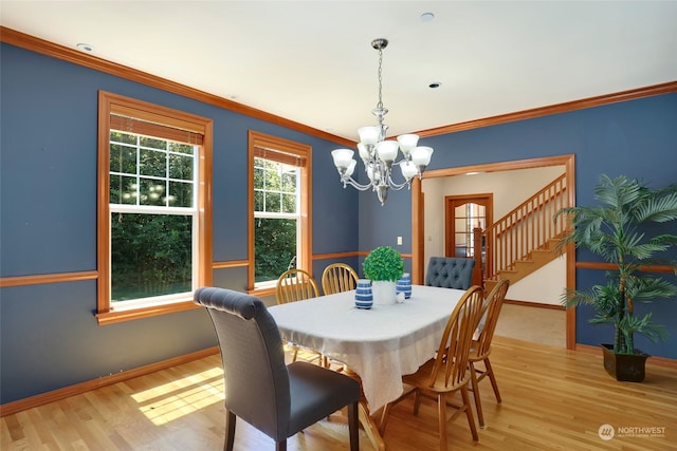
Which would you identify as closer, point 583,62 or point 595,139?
point 583,62

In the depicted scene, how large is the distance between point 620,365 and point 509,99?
2.69 metres

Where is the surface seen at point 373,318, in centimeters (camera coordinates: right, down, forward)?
(22, 57, 222)

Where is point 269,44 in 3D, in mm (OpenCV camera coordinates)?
(-507, -1324, 2668)

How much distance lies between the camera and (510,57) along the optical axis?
2.87 metres

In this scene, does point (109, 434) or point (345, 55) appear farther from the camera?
point (345, 55)

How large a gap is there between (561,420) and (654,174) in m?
2.62

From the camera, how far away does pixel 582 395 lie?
2.83 m

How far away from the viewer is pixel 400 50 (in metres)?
2.75

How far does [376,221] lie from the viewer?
5.57 meters

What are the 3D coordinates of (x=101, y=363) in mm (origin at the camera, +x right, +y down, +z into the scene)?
(-1918, 1119, 2945)

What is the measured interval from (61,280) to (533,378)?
3.90m

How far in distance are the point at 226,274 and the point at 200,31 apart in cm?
231

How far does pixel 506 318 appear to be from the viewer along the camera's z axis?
5.43 metres

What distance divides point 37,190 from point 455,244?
276 inches

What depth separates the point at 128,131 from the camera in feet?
10.4

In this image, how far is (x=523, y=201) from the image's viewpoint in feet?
22.7

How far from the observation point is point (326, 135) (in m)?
5.09

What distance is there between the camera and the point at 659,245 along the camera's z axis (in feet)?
10.3

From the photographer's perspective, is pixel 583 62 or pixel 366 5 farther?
pixel 583 62

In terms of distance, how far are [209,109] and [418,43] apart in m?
2.19

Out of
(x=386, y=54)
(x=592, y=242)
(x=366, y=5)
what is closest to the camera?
(x=366, y=5)

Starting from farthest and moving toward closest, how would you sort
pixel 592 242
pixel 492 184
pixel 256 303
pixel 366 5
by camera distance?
pixel 492 184 > pixel 592 242 > pixel 366 5 > pixel 256 303
